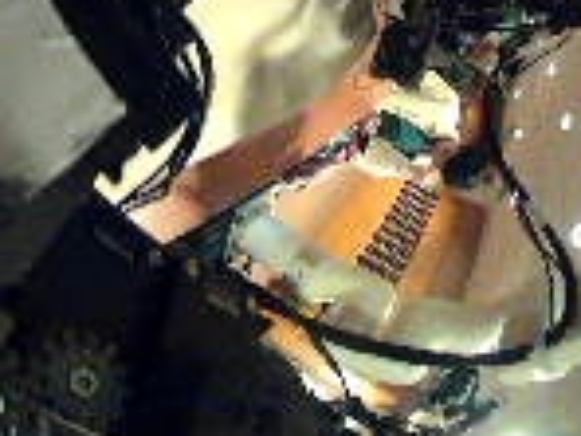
**Question:** Between pixel (213,37) and pixel (249,166), which is nearer the lens?
**Answer:** pixel (213,37)

**Question:** Between pixel (394,111) and pixel (210,170), which is nearer the lens?
**Answer:** pixel (210,170)

**Question:** From the camera, how far is pixel (382,218)?
**Answer:** 5.86 metres

**Question:** what depth is pixel (339,237) at
**Answer:** 5.71 metres

**Question:** How long would a straight line from pixel (394,111) to pixel (382,218) be?
**Answer:** 4.84 metres

**Question:** Estimate the true distance between pixel (213,37) and pixel (249,166).
**Answer:** 0.22 metres

**Question:** is pixel (390,214) further away than 10 metres from cam
Return a boolean.
**Answer:** false

**Question:** what's the real distance pixel (339,237) to pixel (390,214)
**Answer:** 1.18 metres

